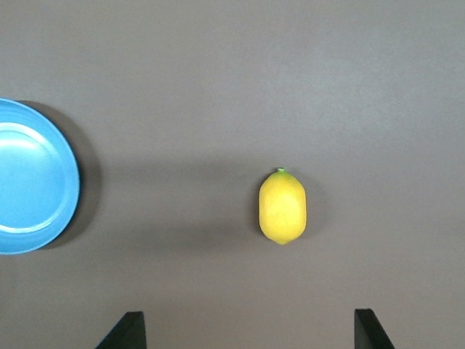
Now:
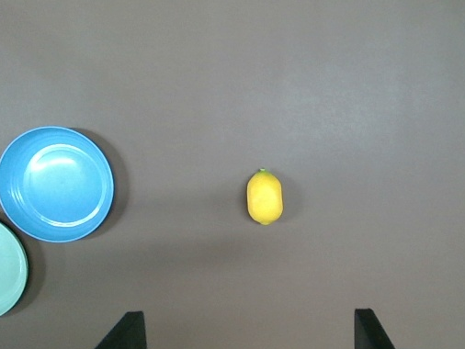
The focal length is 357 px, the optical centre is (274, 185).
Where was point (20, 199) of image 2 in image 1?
out of view
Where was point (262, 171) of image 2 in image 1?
[280, 172]
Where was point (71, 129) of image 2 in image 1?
[20, 102]
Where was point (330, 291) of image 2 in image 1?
hidden
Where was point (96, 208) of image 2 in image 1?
[58, 209]
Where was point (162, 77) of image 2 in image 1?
[148, 36]
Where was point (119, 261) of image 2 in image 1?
[88, 278]
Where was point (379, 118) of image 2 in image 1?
[441, 106]
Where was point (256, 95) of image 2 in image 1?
[277, 68]
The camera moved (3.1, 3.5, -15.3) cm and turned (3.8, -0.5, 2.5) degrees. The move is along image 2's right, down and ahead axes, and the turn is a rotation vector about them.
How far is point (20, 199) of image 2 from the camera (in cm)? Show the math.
In image 1: out of view, so can't triangulate
Depth ≈ 60.6 cm
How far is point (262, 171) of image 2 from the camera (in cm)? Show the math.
In image 1: (280, 172)
Lens distortion: small
Without the rotation = (280, 172) rotated by (-3.8, 0.5, -2.5) degrees = (283, 195)
Shift in y = 195 - 171 = 24 px
Pixels from centre = 195 - 185 = 10 px
Depth = (focal length × move down - pixels from centre × move ahead) / shift = (357 × 3.5 - 10 × (-15.3)) / 24 = (1249.5 - (-153)) / 24 = 1402.5 / 24 = 58.4 cm
